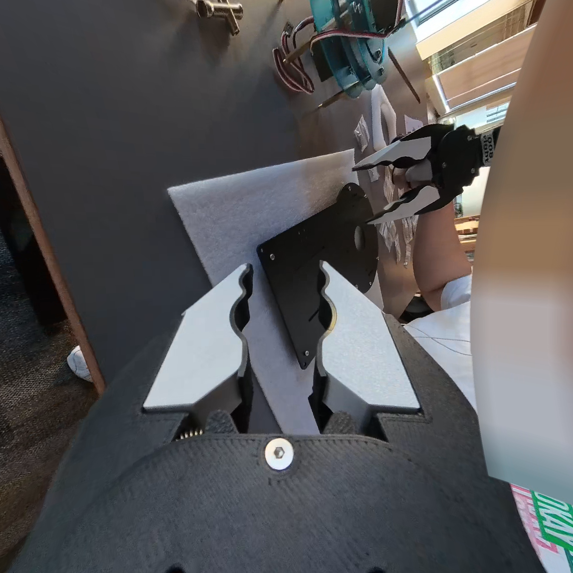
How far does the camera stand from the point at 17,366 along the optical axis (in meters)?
0.790

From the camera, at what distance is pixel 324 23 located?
0.201m

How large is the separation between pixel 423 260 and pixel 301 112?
14.64 inches

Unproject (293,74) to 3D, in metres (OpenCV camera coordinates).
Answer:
(0.007, -0.226, 0.256)

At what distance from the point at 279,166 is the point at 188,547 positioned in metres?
0.249

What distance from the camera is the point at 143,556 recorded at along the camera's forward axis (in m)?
0.038

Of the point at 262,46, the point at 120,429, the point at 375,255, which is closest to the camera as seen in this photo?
the point at 120,429

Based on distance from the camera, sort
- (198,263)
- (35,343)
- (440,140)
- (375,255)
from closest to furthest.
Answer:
(198,263) < (440,140) < (375,255) < (35,343)

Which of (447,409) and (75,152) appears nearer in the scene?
(447,409)

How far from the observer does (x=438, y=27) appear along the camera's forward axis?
4.648 metres

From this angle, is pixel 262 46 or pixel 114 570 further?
pixel 262 46

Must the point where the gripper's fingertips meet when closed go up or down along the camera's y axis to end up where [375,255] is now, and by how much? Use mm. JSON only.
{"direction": "up", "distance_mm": 38}

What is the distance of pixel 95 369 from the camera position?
122mm

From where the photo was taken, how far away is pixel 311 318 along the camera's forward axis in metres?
0.255

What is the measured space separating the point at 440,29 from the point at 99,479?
24.358 ft

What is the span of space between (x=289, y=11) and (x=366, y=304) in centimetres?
33.8

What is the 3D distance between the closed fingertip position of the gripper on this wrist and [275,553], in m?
0.128

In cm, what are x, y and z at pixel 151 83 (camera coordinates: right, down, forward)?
(-8.1, -12.2, 14.4)

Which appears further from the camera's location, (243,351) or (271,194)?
(271,194)

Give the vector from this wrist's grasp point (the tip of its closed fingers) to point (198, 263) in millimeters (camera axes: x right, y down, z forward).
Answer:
(-60, -2, 11)

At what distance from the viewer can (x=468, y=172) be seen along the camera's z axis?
322 mm

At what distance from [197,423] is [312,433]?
0.775 ft

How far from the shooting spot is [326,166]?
30.2cm

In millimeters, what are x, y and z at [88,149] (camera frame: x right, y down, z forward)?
(-99, -68, 120)

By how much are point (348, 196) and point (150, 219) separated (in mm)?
264

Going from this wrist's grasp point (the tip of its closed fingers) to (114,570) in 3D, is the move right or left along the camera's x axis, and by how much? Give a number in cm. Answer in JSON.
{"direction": "left", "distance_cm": 2.6}

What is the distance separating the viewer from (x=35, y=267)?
0.813m
